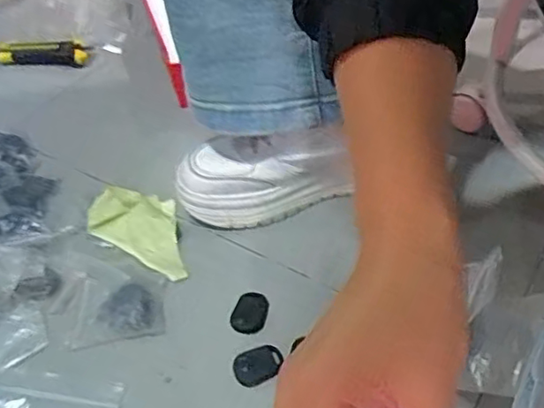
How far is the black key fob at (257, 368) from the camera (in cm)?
48.2
